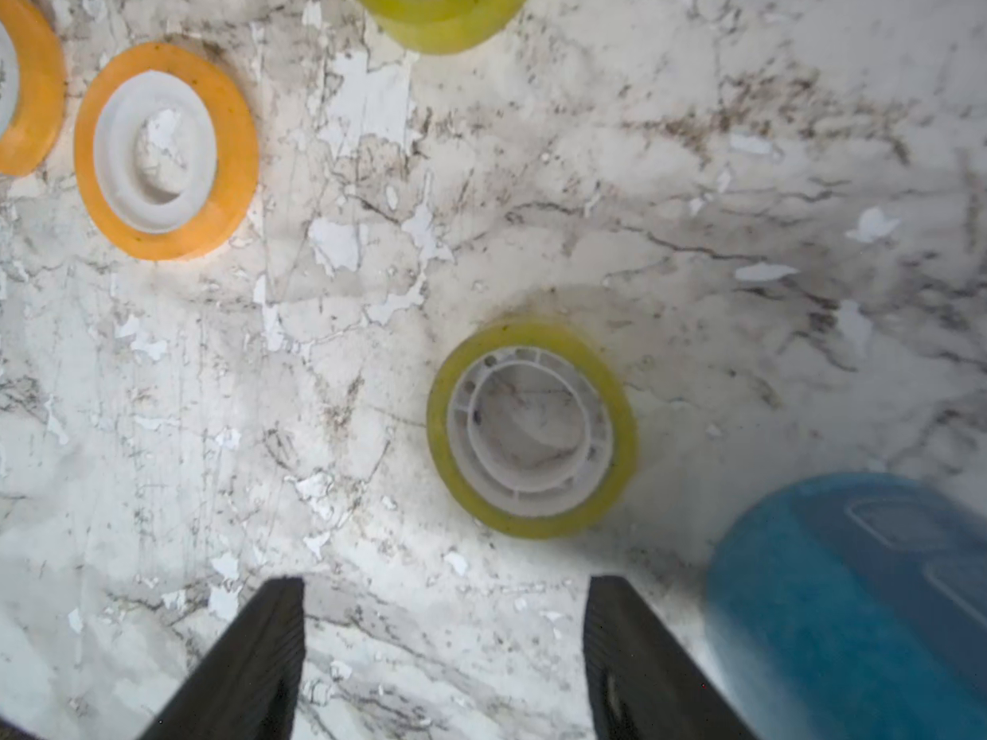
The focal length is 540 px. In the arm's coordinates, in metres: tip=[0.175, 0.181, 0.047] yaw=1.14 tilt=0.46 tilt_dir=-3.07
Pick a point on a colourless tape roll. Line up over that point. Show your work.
Colourless tape roll: at (528, 418)
Spot straight below the gripper: (471, 507)
Error right in the image ≈ 0.015 m
Error up in the image ≈ 0.023 m
Image right, in the arm's axes = (cos(yaw), sin(yaw)) = (cos(1.14), sin(1.14)) = (0.418, 0.909)
Image up, in the arm's axes = (-sin(yaw), cos(yaw)) = (-0.909, 0.418)
Move = error right × image right + error up × image up = 0.015 × (0.418, 0.909) + 0.023 × (-0.909, 0.418) = (-0.015, 0.023) m
New position = tip + move = (0.175, 0.181) + (-0.015, 0.023) = (0.160, 0.204) m
Length of the move = √((-0.015)² + 0.023²) = 0.027 m
Lined up already (within 0.02 m)? 0.027 ≥ 0.02, so no
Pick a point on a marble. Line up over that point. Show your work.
Marble: at (809, 149)
Spot straight below the gripper: (471, 507)
Error right in the image ≈ 0.072 m
Error up in the image ≈ 0.082 m
Image right, in the arm's axes = (cos(yaw), sin(yaw)) = (cos(1.14), sin(1.14)) = (0.418, 0.909)
Image up, in the arm's axes = (-sin(yaw), cos(yaw)) = (-0.909, 0.418)
Move = error right × image right + error up × image up = 0.072 × (0.418, 0.909) + 0.082 × (-0.909, 0.418) = (-0.044, 0.100) m
New position = tip + move = (0.175, 0.181) + (-0.044, 0.100) = (0.131, 0.281) m
Length of the move = √((-0.044)² + 0.100²) = 0.109 m
Lined up already (within 0.02 m)? 0.109 ≥ 0.02, so no
